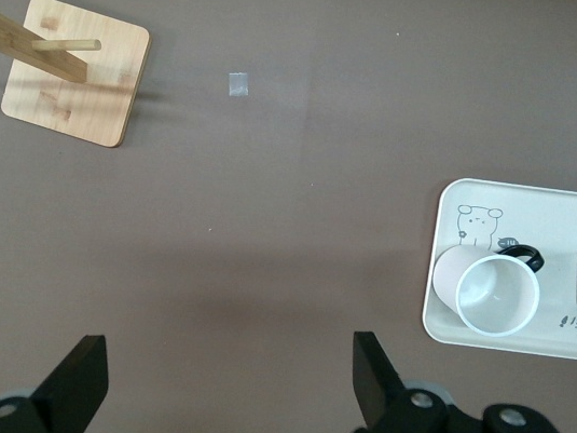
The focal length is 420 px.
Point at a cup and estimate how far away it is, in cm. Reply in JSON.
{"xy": [489, 287], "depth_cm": 55.3}
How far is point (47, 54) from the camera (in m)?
0.431
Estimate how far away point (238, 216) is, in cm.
55.0
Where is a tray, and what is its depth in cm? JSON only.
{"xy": [553, 220], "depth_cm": 54.7}
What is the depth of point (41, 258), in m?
0.553
